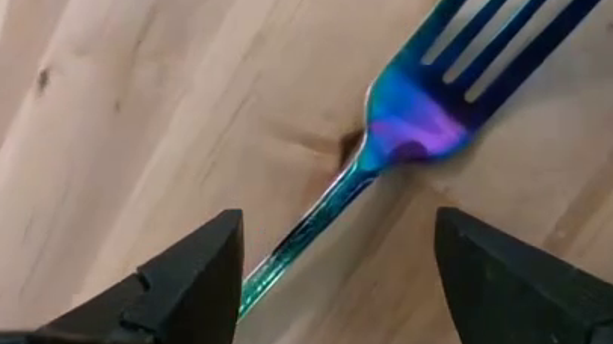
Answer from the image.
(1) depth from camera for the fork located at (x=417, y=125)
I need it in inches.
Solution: 4.2 inches.
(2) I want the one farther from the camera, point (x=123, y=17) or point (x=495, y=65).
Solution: Point (x=123, y=17).
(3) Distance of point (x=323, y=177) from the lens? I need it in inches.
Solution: 4.6 inches.
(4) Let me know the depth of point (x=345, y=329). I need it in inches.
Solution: 4.7 inches.
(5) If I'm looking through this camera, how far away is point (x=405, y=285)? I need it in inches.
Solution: 4.5 inches.
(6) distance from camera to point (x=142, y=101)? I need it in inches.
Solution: 5.0 inches.
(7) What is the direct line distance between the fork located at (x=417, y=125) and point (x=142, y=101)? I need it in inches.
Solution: 2.8 inches.
